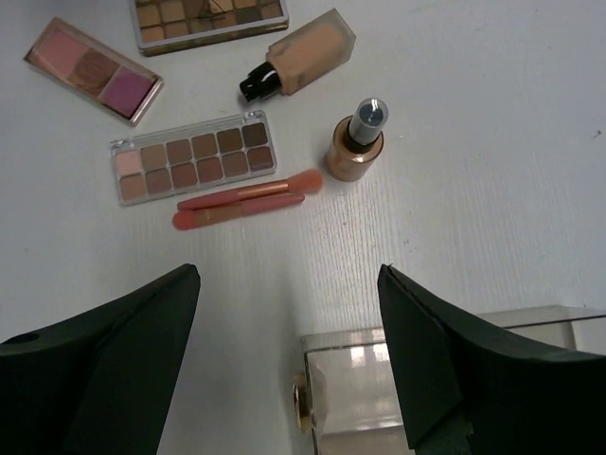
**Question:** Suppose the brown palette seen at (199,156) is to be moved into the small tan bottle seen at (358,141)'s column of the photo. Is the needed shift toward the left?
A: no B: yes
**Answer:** A

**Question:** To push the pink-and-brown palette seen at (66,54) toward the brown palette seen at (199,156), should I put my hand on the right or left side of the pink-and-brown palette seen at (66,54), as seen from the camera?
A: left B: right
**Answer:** A

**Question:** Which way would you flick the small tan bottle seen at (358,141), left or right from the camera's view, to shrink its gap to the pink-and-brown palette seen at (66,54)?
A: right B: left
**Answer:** B

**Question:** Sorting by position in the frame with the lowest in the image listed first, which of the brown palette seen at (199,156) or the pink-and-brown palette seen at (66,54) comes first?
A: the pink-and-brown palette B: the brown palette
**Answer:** B

